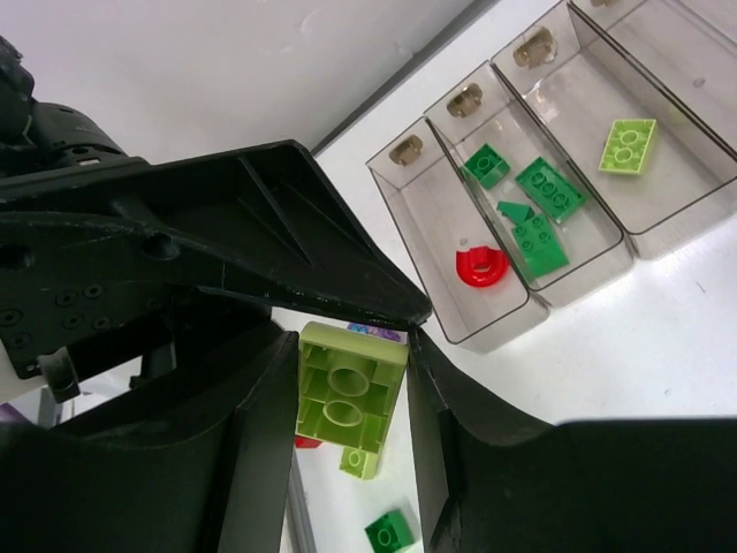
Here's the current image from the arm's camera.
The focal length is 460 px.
Comparing how far the tray at 681,236 and the held brick at 348,398 are from the camera, the nearer is the held brick.
Taking depth into account, pixel 172,245 and the tray at 681,236 are thirty-six centimetres apart.
For pixel 73,235 versus the lime plate at 628,146, closer to the camera is pixel 73,235.
